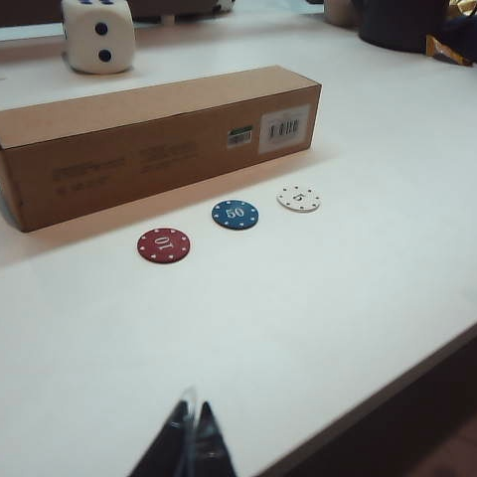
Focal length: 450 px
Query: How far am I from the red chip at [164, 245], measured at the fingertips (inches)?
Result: 9.6 inches
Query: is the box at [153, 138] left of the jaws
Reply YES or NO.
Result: YES
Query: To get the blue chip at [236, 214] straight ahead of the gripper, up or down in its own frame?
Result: down
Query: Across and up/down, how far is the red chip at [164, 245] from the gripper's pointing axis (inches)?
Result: left by 1.8 inches and down by 3.4 inches
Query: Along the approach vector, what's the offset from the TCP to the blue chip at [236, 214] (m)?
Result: 0.271 meters
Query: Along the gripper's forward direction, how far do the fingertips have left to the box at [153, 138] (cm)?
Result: 28.7 centimeters
